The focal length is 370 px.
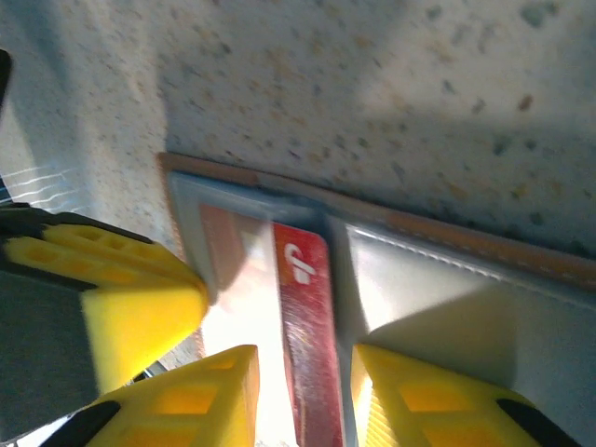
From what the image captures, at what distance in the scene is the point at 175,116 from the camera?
124mm

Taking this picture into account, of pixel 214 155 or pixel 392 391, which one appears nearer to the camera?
pixel 392 391

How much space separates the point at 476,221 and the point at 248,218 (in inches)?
2.43

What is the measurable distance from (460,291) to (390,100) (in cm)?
3.9

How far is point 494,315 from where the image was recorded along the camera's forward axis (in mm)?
67

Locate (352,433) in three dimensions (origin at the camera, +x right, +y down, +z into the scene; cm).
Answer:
(1.6, 6.3, 11.0)

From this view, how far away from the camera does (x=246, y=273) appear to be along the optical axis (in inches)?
4.65

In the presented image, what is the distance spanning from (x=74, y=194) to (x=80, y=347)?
19.4 cm

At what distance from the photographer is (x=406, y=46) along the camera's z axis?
6.2 centimetres

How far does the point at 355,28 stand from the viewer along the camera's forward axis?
67 millimetres

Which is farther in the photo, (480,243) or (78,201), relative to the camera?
(78,201)

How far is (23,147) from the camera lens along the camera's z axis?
322mm

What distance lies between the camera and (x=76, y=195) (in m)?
0.26

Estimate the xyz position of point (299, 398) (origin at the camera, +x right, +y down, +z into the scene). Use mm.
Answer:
(0, 55, 116)

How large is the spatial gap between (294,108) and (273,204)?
0.03 meters

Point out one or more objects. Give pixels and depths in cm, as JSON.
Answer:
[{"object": "red card", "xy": [303, 279], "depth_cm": 9.5}]

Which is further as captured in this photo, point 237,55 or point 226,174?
point 226,174

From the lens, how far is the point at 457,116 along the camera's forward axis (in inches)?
2.41
